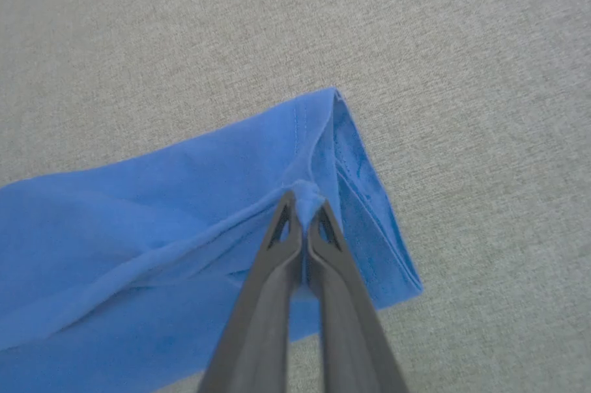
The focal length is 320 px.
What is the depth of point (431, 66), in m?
0.15
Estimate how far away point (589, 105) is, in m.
0.13
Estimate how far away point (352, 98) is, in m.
0.15
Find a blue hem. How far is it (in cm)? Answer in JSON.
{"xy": [331, 151], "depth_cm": 12.6}
